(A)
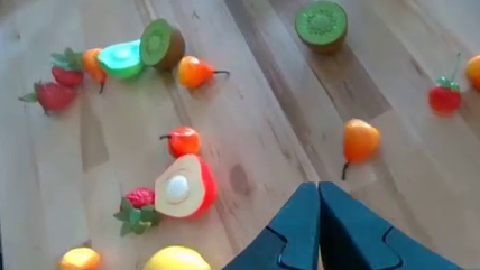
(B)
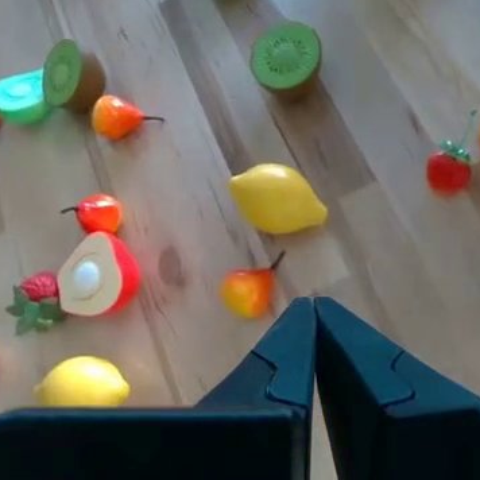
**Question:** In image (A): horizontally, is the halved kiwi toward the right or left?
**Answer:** right

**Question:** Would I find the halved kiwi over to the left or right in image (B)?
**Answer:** left

